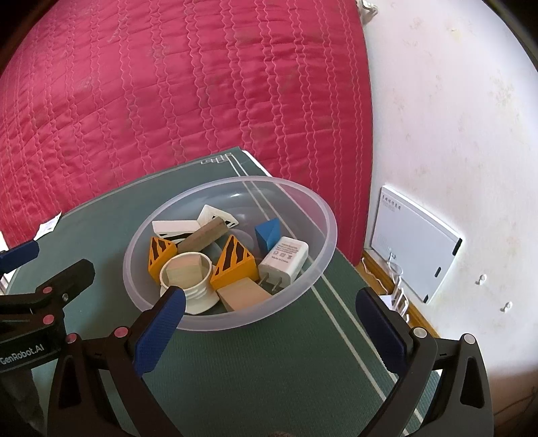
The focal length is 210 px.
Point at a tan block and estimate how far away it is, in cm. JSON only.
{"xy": [244, 295], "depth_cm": 14.9}
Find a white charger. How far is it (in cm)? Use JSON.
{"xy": [284, 260], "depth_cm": 17.4}
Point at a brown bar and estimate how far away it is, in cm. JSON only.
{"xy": [205, 236], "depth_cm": 21.2}
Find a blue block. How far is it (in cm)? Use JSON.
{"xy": [268, 234], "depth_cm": 19.3}
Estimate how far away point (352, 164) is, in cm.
70.3
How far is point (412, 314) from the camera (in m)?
0.681
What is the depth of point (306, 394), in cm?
10.5
